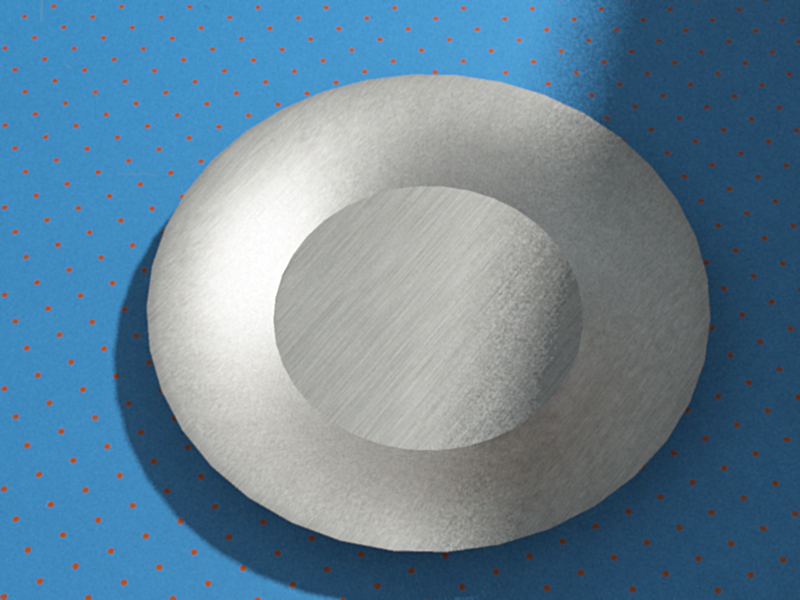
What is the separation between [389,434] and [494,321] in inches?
1.87

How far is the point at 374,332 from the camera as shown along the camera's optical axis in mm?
495

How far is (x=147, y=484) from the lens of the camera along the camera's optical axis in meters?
0.475

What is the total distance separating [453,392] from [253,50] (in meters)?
0.144

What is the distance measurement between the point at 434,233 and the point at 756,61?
12.5 cm

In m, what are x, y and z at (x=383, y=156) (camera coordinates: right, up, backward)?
(-0.005, 0.044, -0.523)

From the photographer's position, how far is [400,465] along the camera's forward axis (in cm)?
46.8

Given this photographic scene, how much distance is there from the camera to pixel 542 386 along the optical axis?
19.09 inches

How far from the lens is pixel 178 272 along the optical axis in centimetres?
49.6

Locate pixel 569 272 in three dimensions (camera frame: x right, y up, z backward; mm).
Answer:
(50, 8, -505)

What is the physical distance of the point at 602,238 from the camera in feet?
1.656

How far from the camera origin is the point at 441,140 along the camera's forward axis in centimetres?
52.4

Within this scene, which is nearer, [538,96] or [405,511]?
[405,511]

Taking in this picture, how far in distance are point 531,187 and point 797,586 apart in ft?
0.467

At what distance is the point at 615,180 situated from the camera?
512mm

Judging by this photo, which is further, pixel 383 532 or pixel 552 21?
pixel 552 21

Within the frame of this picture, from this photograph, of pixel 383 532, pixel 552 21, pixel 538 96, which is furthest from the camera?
pixel 552 21

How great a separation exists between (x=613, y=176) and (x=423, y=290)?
6.7 centimetres

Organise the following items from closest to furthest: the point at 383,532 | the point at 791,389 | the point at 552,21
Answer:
the point at 383,532, the point at 791,389, the point at 552,21

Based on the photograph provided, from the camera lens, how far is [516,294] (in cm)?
50.1

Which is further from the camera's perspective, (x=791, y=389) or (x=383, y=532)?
(x=791, y=389)

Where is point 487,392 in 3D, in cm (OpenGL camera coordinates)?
(2.5, -2.6, -48.4)

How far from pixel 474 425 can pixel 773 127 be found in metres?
0.144
